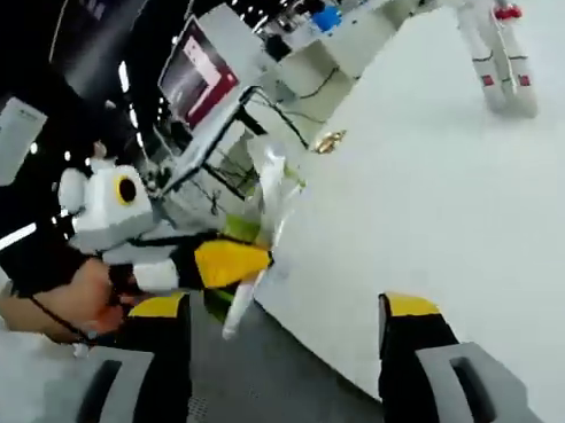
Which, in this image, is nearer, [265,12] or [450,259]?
[450,259]

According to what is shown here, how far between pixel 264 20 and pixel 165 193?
5428 mm

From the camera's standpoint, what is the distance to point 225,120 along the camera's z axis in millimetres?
487

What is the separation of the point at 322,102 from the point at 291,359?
124.69 inches

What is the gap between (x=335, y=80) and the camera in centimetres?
314.9

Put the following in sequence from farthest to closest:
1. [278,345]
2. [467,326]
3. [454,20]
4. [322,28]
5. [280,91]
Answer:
1. [280,91]
2. [322,28]
3. [454,20]
4. [278,345]
5. [467,326]

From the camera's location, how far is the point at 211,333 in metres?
0.361

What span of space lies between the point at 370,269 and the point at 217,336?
0.262 m

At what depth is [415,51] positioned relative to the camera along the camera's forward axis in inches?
19.53

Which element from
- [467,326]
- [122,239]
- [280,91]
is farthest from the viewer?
[280,91]

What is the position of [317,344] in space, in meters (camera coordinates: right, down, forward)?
(0.037, 0.143, 0.230)

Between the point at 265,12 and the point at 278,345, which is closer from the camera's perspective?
the point at 278,345

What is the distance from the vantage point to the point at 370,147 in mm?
383

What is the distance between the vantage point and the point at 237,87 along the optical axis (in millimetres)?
523

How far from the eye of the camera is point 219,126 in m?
0.484

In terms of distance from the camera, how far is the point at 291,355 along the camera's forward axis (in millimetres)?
242

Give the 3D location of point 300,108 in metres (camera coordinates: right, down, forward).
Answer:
(0.267, -1.542, 3.400)

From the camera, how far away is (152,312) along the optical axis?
0.085 meters

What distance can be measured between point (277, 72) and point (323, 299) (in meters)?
3.996

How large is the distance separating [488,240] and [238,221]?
21.7 centimetres

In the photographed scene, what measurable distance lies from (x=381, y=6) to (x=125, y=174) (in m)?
3.020

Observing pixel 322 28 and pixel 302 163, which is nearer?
pixel 302 163

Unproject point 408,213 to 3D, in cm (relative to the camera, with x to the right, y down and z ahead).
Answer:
(14.4, 0.5, 25.2)
